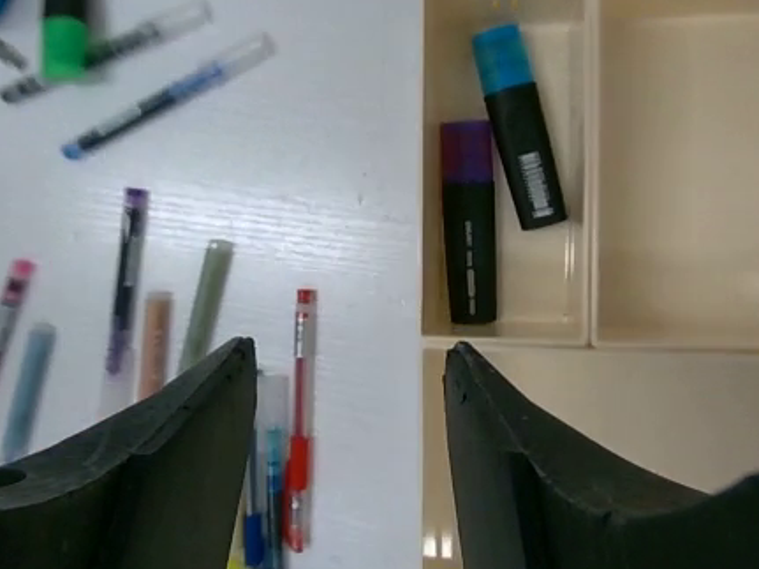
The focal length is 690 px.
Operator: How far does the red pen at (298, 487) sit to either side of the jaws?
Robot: 3.8 cm left
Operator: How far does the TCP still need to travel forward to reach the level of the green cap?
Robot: 27.7 cm
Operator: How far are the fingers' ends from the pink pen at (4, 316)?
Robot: 35.8 cm
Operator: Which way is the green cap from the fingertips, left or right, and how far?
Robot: 17.6 cm left
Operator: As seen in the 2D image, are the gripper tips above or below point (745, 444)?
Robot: above
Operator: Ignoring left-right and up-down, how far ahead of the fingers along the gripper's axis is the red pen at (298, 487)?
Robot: 7.4 cm
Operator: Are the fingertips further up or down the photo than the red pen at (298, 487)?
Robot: up
